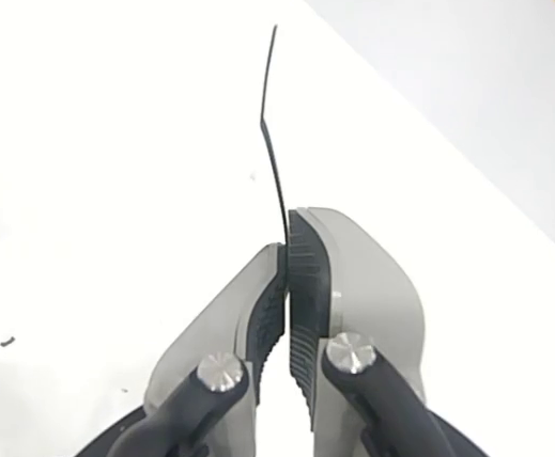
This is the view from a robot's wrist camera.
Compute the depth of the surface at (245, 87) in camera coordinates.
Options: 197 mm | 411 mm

411 mm

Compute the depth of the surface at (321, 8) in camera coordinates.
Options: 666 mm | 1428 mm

1428 mm

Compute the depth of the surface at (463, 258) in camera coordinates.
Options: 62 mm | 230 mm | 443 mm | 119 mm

443 mm

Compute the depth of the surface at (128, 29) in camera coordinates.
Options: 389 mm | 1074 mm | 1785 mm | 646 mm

389 mm

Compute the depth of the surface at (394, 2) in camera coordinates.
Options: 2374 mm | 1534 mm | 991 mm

1534 mm

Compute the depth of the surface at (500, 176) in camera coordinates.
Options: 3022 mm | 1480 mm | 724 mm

1480 mm

